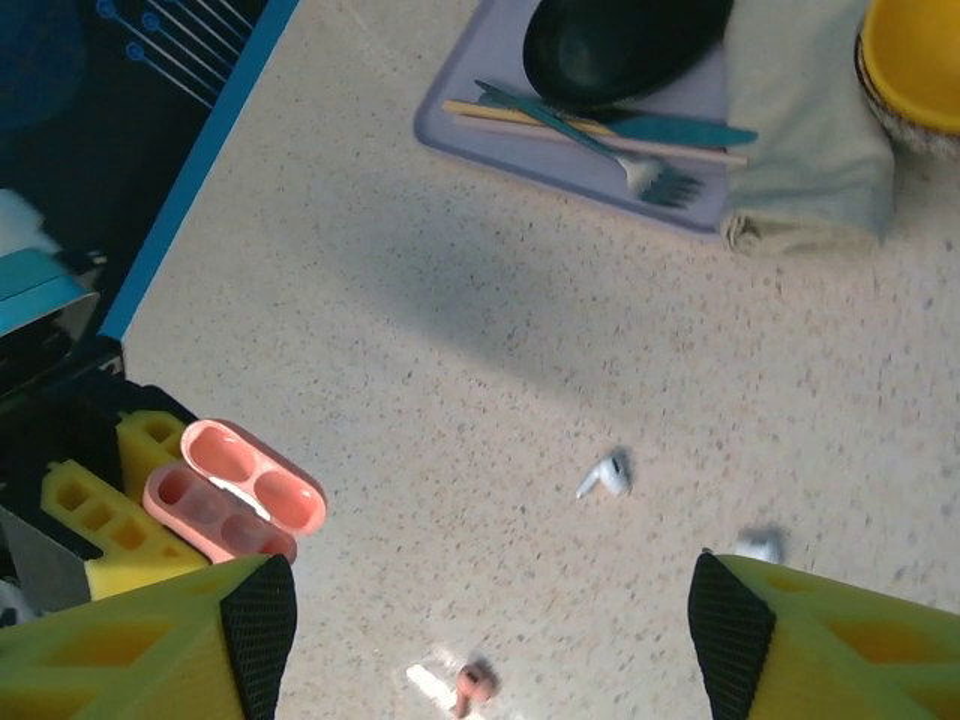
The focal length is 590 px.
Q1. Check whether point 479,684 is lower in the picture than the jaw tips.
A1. Yes.

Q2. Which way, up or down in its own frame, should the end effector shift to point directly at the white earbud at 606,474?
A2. Down.

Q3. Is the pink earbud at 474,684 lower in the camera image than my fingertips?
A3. Yes.

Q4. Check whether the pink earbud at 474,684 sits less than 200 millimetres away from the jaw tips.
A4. No.

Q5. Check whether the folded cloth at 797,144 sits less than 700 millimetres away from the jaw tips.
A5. Yes.

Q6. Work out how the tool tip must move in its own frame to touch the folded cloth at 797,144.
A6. Right 172 millimetres / up 40 millimetres / forward 276 millimetres.

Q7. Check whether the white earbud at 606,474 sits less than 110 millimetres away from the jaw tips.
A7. No.

